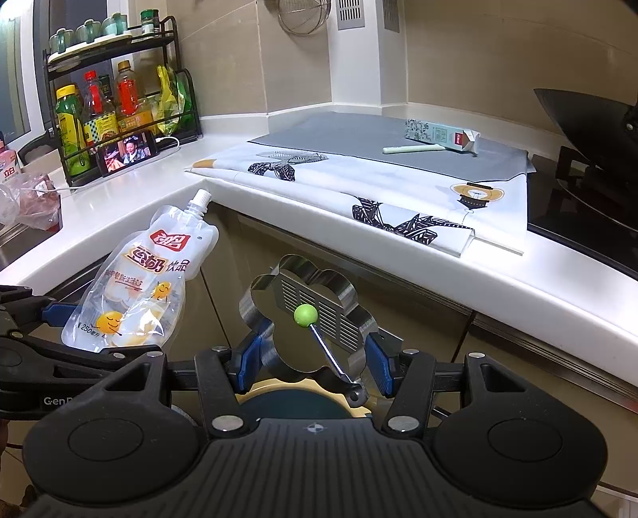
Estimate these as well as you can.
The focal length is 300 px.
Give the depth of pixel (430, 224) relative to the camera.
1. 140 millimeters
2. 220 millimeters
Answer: 2. 220 millimeters
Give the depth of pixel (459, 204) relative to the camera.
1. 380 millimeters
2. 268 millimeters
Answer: 2. 268 millimeters
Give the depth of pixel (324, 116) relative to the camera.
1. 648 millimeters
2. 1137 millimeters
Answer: 1. 648 millimeters
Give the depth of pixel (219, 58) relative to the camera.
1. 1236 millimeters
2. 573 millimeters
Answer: 2. 573 millimeters
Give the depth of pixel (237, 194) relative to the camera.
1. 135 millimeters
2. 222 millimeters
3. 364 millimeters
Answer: 3. 364 millimeters
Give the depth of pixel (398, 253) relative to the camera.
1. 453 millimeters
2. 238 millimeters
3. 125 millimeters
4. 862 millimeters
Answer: 2. 238 millimeters
